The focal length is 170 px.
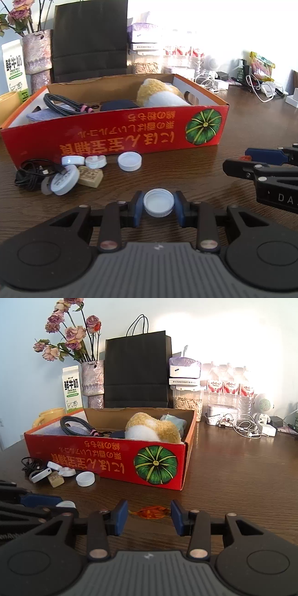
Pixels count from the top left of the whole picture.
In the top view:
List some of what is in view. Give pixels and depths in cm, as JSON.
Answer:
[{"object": "worktop", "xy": [240, 137], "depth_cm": 29.2}, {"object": "red box", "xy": [114, 128], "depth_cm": 20.4}]

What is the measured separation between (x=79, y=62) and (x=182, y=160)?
48.1cm

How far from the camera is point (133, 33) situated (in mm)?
445

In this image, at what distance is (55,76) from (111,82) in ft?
0.879

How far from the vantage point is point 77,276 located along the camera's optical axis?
0.130 feet

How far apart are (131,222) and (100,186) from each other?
0.105 meters

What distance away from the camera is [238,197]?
0.579 feet

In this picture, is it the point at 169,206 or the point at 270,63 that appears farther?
the point at 270,63

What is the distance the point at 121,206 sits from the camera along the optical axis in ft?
0.318

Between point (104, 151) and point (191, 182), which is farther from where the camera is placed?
point (104, 151)

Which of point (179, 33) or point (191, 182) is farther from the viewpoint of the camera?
point (179, 33)

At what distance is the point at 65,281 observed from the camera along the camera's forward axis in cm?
3.6

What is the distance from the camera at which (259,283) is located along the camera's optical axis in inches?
1.23

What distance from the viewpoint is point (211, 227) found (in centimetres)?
7.0

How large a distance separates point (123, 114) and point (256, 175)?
153 millimetres

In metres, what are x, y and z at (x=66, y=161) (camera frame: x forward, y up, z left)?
(0.190, -0.015, 0.099)

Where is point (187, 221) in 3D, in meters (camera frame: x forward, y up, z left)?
(0.098, -0.045, -0.024)

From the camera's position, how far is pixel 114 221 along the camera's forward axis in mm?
78
